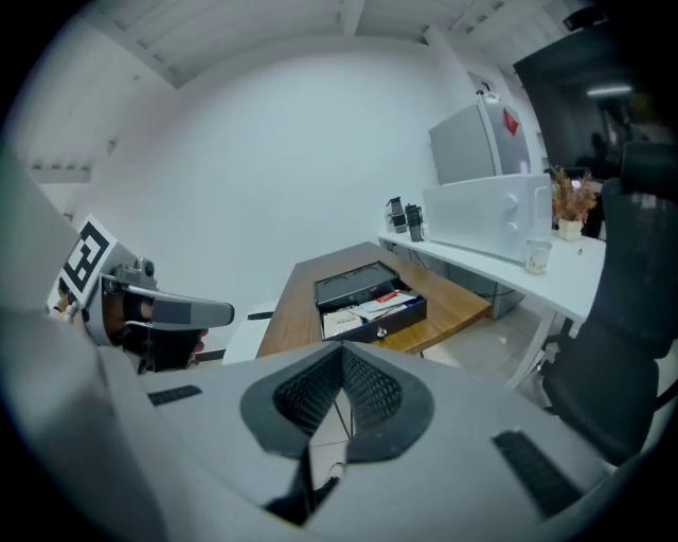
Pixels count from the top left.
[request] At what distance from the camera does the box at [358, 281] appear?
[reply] The box at [358, 281] sits about 46.4 centimeters away.
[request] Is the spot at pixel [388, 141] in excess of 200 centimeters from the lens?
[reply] no
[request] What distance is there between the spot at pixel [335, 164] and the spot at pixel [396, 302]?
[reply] 105.2 centimeters or so.
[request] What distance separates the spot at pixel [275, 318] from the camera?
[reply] It's about 52.2 centimeters away.
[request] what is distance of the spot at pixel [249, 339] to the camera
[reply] 87.1 centimeters, roughly.
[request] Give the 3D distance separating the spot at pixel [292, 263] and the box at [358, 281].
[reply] roughly 83.2 centimeters
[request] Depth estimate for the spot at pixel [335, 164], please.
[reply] Looks like 102.1 centimeters.
